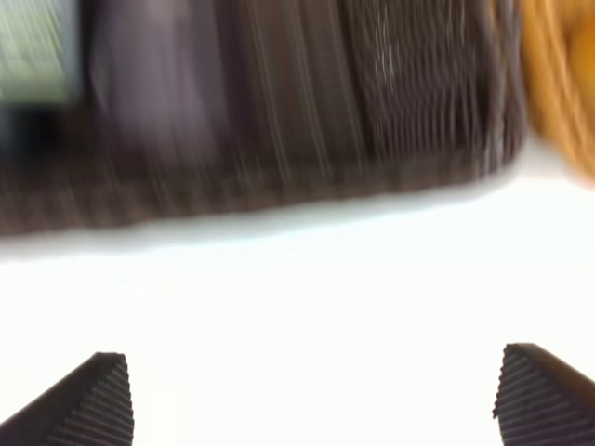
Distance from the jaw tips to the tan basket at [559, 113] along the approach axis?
Roughly 0.140 m.

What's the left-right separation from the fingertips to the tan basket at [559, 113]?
From here, 0.107 m to the right.

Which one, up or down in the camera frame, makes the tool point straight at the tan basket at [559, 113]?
Up in the wrist-cam view.

